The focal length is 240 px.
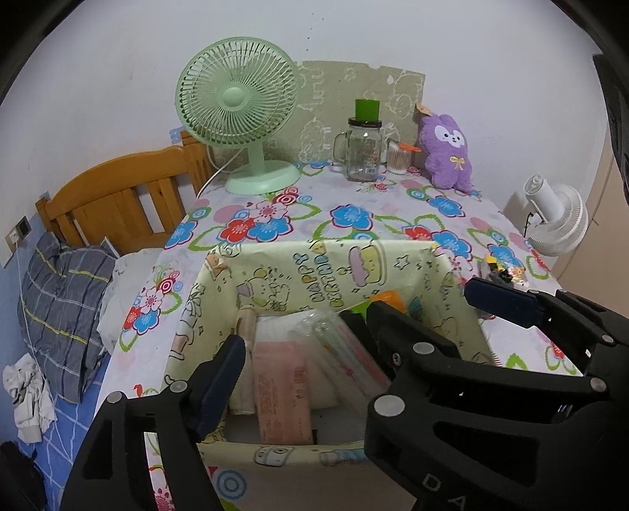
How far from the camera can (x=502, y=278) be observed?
0.710 ft

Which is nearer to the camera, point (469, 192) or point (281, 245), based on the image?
point (281, 245)

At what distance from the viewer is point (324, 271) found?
7.93 inches

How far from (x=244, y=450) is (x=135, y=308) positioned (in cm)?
27.7

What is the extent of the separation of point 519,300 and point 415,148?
513 millimetres

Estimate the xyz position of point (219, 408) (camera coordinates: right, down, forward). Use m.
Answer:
(-0.036, 0.049, 0.074)

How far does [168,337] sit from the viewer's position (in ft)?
0.765

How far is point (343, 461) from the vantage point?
0.268ft

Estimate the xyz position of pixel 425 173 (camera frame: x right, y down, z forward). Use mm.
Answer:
(294, -277, 570)

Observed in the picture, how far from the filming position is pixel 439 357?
6.5cm

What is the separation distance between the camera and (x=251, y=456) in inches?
3.25

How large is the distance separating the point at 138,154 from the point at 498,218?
948mm

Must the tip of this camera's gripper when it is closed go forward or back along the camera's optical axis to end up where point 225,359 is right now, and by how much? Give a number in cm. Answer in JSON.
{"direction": "back", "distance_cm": 4.3}

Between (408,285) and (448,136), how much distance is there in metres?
0.490

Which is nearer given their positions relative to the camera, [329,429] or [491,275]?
[329,429]

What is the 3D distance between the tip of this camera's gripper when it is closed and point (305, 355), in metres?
0.060

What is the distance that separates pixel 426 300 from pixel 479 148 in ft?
2.246

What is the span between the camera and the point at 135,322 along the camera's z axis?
0.245 m

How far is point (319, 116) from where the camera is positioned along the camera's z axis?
516 millimetres

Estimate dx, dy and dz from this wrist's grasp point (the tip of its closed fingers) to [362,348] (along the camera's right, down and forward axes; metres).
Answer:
(0.031, 0.016, 0.028)

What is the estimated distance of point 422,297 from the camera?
0.658 ft

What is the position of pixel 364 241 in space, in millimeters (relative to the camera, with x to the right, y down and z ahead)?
(38, -26, 189)

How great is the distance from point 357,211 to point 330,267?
24.2 cm

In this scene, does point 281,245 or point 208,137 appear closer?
point 281,245

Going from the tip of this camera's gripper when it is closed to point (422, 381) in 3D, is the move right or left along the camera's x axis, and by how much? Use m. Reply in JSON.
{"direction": "right", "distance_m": 0.032}

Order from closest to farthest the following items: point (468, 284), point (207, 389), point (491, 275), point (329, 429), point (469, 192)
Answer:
point (207, 389) < point (468, 284) < point (329, 429) < point (491, 275) < point (469, 192)

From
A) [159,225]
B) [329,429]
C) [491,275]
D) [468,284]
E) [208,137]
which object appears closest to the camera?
[468,284]
